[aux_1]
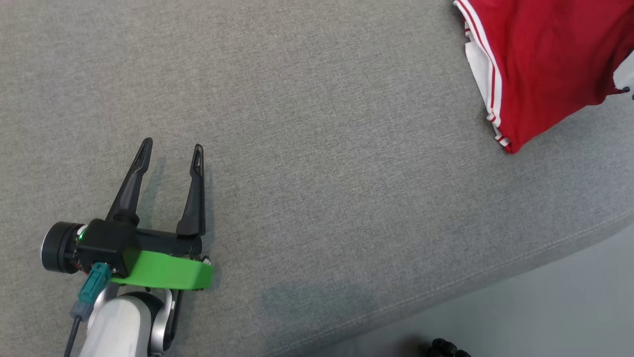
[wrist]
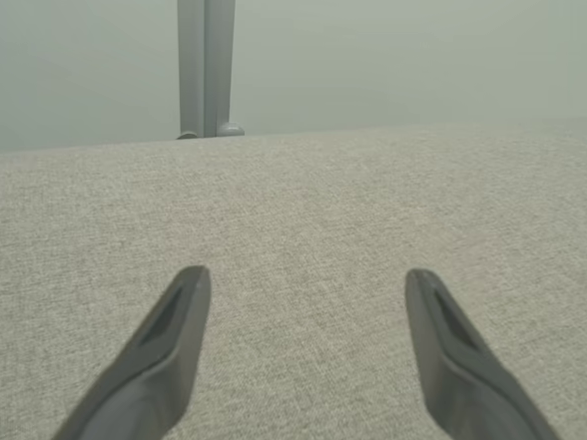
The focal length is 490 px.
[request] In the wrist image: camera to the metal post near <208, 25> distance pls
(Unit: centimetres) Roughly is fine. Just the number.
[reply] 61
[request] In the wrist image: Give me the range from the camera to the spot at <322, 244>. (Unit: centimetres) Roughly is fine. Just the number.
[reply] 23
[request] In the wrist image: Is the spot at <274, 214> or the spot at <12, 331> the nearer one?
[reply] spot at <12, 331>
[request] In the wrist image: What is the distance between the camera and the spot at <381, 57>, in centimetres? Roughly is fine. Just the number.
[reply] 74
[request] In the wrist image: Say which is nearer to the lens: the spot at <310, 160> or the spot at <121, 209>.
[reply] spot at <121, 209>
